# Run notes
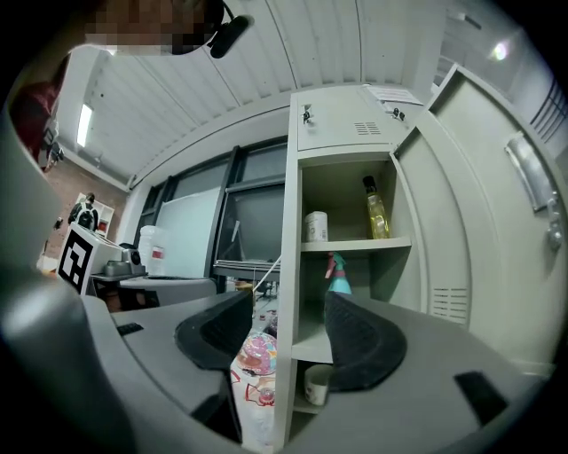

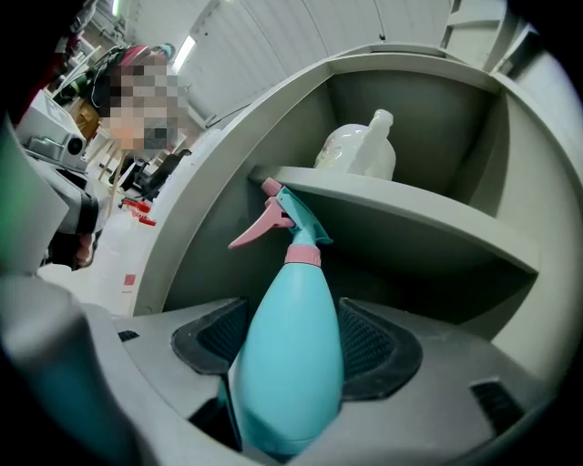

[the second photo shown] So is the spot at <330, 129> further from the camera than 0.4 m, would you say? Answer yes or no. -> no
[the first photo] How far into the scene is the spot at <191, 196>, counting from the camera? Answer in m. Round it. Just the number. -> 1.7
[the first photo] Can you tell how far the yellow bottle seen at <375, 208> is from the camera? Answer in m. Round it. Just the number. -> 0.3
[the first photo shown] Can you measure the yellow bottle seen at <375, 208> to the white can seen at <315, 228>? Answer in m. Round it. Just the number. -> 0.2
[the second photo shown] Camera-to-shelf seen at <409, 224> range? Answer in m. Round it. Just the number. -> 0.1
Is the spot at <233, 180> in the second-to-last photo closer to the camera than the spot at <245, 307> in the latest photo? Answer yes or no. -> no
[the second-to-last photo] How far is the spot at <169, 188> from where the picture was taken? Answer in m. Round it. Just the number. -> 2.1
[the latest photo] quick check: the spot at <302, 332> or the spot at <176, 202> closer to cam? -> spot at <302, 332>
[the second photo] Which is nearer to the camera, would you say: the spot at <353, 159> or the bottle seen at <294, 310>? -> bottle seen at <294, 310>
